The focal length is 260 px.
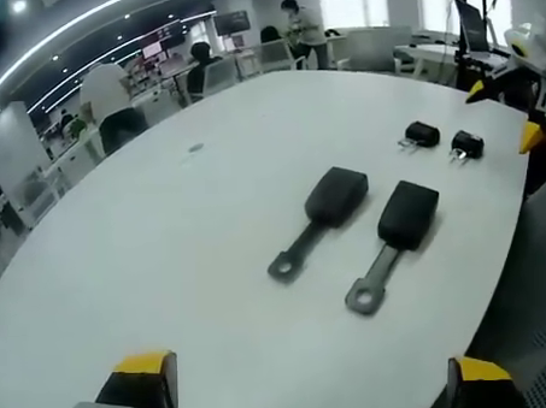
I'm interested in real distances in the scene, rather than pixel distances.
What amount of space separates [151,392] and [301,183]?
309 mm

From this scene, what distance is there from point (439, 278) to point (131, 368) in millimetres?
241

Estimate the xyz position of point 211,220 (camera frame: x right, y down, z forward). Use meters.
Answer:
(-0.081, 0.021, 0.331)

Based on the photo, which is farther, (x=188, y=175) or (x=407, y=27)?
(x=407, y=27)

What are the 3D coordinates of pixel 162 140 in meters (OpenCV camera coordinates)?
(-0.324, -0.189, 0.680)

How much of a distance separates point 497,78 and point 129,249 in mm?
607

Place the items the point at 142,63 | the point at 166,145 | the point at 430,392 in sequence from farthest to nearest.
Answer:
the point at 142,63, the point at 166,145, the point at 430,392

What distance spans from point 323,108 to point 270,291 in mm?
455

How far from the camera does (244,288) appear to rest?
0.24 metres

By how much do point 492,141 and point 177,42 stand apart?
14.606 ft

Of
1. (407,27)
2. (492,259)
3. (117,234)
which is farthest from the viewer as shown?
(407,27)

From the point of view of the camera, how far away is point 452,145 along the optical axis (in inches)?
13.34

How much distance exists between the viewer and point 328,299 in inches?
8.25

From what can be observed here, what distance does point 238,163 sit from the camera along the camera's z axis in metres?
0.43

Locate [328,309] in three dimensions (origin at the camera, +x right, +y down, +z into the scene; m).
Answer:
(0.046, 0.091, 0.202)

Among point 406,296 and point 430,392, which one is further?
point 406,296

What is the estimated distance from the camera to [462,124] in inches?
15.77

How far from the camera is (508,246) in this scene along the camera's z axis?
0.19 m

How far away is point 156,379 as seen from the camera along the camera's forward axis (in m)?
0.07

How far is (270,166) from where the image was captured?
0.40 m

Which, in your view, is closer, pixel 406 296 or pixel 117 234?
pixel 406 296

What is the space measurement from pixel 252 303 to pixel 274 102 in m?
0.57

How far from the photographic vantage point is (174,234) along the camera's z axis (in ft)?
1.08
